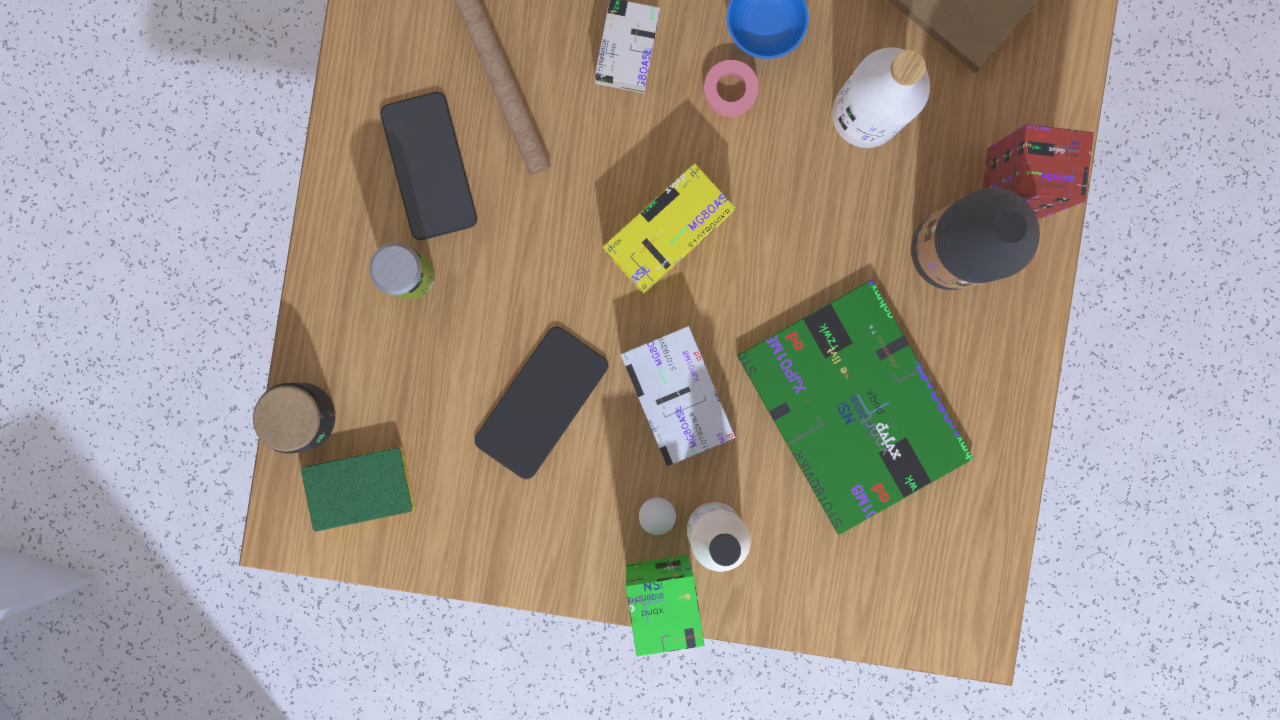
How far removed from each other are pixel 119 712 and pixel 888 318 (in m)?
1.579

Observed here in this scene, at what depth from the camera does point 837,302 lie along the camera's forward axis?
1.963 meters

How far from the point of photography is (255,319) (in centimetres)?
292.9

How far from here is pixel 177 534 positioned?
2.926 meters

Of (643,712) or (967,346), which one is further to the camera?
(643,712)

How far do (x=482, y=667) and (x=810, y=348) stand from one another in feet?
3.843

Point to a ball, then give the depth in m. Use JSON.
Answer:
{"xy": [657, 516], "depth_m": 1.941}

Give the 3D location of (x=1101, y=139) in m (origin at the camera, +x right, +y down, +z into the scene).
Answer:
(0.739, -0.353, 2.938)

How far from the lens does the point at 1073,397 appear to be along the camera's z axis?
2.935 metres

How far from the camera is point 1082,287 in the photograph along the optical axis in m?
2.936

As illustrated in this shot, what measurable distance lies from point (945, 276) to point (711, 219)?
9.78 inches

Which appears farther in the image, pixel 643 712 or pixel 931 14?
pixel 643 712

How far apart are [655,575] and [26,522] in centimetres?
148.1

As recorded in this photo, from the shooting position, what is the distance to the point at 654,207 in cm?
191.1

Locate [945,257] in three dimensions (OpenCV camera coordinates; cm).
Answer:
(29.9, -10.0, 179.5)

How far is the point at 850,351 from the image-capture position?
196.3 centimetres

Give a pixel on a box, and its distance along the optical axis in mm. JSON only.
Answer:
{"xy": [1042, 166], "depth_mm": 1788}

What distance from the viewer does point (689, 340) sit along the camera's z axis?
1920 mm
